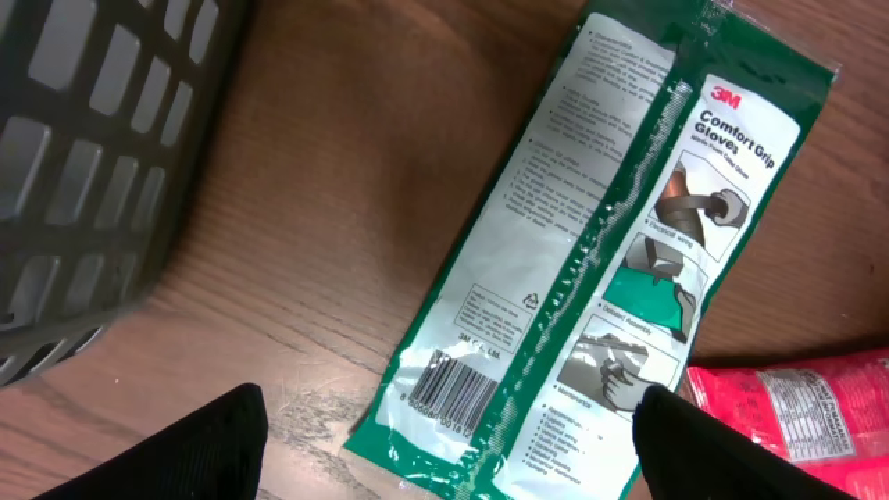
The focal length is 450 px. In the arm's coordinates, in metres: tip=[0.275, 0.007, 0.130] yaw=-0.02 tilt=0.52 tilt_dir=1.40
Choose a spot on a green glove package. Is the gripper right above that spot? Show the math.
Green glove package: pixel (677, 106)
Spot straight below the gripper: (422, 331)
Offset right in the image ≈ 0.130 m
Offset up in the image ≈ 0.118 m
Image right, in the arm's axes = (cos(yaw), sin(yaw)) = (cos(-0.02), sin(-0.02)) = (1.000, -0.020)
Image up, in the arm's axes = (-sin(yaw), cos(yaw)) = (0.020, 1.000)
Move = offset right * image right + offset up * image up = 0.130 * (1.000, -0.020) + 0.118 * (0.020, 1.000) = (0.132, 0.115) m
Goal = tip + move = (0.275, 0.007) + (0.132, 0.115) = (0.407, 0.122) m
Length of the move = sqrt(0.132^2 + 0.115^2) = 0.175 m
Lined up (within 0.02 m)? 0.175 >= 0.02, so no
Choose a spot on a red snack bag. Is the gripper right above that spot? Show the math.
Red snack bag: pixel (807, 407)
Spot straight below the gripper: (422, 331)
Offset right in the image ≈ 0.195 m
Offset up in the image ≈ -0.035 m
Image right, in the arm's axes = (cos(yaw), sin(yaw)) = (cos(-0.02), sin(-0.02)) = (1.000, -0.020)
Image up, in the arm's axes = (-sin(yaw), cos(yaw)) = (0.020, 1.000)
Move = offset right * image right + offset up * image up = 0.195 * (1.000, -0.020) + (-0.035) * (0.020, 1.000) = (0.194, -0.039) m
Goal = tip + move = (0.275, 0.007) + (0.194, -0.039) = (0.469, -0.032) m
Length of the move = sqrt(0.194^2 + (-0.039)^2) = 0.198 m
Lined up (within 0.02 m)? 0.198 >= 0.02, so no
